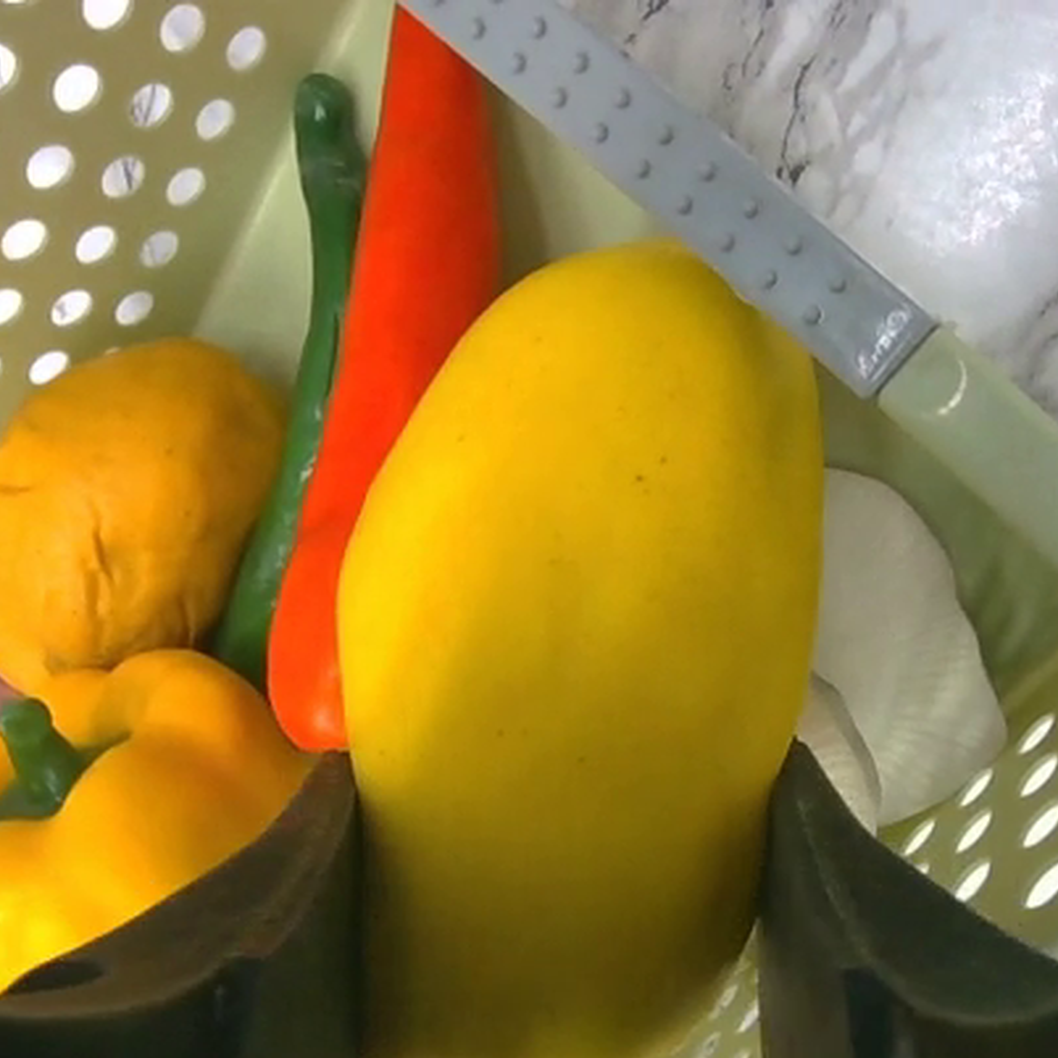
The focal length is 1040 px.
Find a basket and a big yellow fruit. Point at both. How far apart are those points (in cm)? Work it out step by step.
Basket: pixel (72, 182), depth ≈ 18.5 cm
Big yellow fruit: pixel (580, 580), depth ≈ 11.2 cm
Offset across the image ≈ 12.2 cm
Depth offset = 18.5 − 11.2 = 7.3 cm
Distance = √(offset across the image² + depth offset²) = √(12.2² + 7.3²) = 14.2 cm
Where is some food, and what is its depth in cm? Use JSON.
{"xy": [53, 830], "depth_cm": 15.7}
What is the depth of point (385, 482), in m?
0.129
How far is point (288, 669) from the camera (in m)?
0.168
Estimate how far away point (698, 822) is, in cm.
11.2
